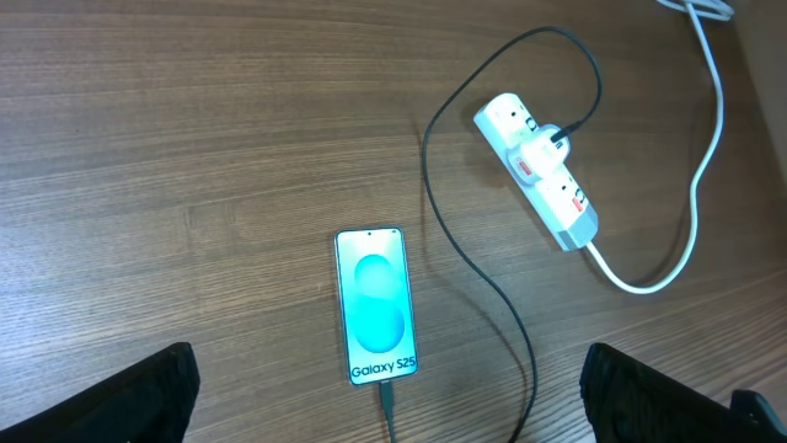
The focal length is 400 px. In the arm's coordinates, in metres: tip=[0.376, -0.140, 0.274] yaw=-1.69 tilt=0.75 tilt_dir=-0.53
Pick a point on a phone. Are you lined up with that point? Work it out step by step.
Phone: at (375, 300)
Going straight down, the gripper lands at: (279, 323)
Error right in the image ~ 0.088 m
Error up in the image ~ 0.022 m
Image right, in the arm's axes = (cos(yaw), sin(yaw)) = (cos(-1.69), sin(-1.69)) = (-0.119, -0.993)
Image up, in the arm's axes = (-sin(yaw), cos(yaw)) = (0.993, -0.119)
Move = error right * image right + error up * image up = 0.088 * (-0.119, -0.993) + 0.022 * (0.993, -0.119) = (0.011, -0.090) m
Goal = tip + move = (0.376, -0.140) + (0.011, -0.090) = (0.387, -0.230) m
Distance to move = sqrt(0.011**2 + (-0.090)**2) = 0.091 m
Lined up (within 0.02 m)? 0.091 >= 0.02, so no
